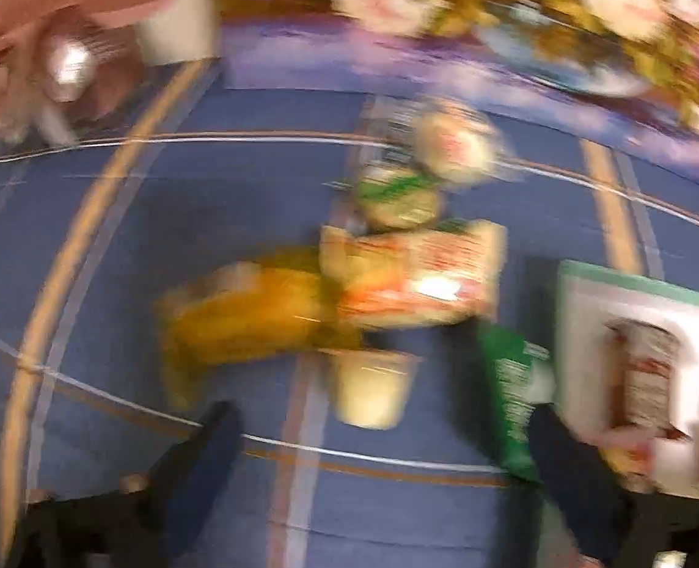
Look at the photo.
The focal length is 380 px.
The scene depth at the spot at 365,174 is 243mm.
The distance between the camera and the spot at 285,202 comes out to 261mm.
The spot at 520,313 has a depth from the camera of 217mm.
